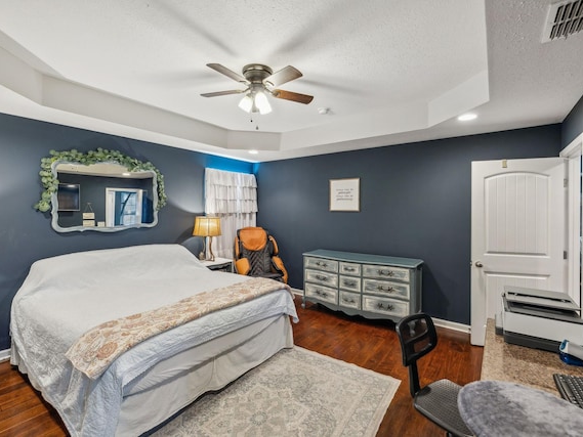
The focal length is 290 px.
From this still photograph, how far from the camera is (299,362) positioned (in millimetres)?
2768

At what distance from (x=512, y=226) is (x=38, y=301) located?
446 centimetres

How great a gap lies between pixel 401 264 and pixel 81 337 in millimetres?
3141

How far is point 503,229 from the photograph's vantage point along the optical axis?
3002 mm

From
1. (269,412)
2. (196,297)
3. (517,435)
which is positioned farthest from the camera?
(196,297)

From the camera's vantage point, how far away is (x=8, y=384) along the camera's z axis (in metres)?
2.45

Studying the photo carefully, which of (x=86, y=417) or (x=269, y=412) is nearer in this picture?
(x=86, y=417)

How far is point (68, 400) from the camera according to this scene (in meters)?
1.81

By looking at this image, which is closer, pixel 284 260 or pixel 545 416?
pixel 545 416

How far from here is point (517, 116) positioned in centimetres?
273

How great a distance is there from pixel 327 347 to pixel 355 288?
953 millimetres

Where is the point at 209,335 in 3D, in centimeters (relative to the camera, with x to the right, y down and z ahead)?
(-62, 88, 218)

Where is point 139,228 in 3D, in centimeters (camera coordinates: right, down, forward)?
(-200, 14, 384)

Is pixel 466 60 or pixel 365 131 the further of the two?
pixel 365 131

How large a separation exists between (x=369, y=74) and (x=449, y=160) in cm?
180

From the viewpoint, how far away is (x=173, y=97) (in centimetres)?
303

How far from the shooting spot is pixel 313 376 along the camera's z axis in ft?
8.36

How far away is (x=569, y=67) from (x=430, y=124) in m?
1.34

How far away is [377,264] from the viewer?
11.9 ft

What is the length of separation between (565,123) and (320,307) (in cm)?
355

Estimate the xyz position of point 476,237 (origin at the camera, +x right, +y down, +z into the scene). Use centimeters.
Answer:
(200, 21, 311)

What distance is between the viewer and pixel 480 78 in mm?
2410

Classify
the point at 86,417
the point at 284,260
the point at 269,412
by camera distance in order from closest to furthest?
the point at 86,417
the point at 269,412
the point at 284,260
